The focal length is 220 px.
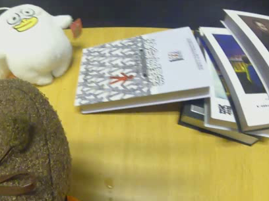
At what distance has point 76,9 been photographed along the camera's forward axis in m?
0.598

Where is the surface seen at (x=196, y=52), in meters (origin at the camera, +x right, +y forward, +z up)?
(0.121, 0.386, 0.101)

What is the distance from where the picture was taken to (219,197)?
1.070 ft

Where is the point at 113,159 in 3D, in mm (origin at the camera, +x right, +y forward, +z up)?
(-32, 359, -117)

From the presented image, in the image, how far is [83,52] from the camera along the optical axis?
0.477 metres

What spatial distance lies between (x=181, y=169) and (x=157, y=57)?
0.231m

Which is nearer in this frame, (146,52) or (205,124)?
(205,124)

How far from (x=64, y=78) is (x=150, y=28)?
305 millimetres

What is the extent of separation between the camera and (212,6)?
1.955 ft

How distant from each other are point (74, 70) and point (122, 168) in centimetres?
27.8

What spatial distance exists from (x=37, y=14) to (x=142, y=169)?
395 mm

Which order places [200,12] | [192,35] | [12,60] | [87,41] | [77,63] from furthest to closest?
[200,12] → [87,41] → [77,63] → [192,35] → [12,60]

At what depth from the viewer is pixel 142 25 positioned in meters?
0.656

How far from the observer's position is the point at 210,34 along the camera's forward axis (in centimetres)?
41.5

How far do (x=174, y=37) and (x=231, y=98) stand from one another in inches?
7.03

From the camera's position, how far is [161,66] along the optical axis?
383mm

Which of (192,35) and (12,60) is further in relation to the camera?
(192,35)

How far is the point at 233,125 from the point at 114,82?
9.00 inches

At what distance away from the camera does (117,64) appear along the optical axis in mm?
417

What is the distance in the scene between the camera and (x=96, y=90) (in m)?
0.388

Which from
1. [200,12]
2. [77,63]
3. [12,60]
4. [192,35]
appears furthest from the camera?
[200,12]

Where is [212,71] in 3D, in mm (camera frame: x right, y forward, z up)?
(150, 389, 63)
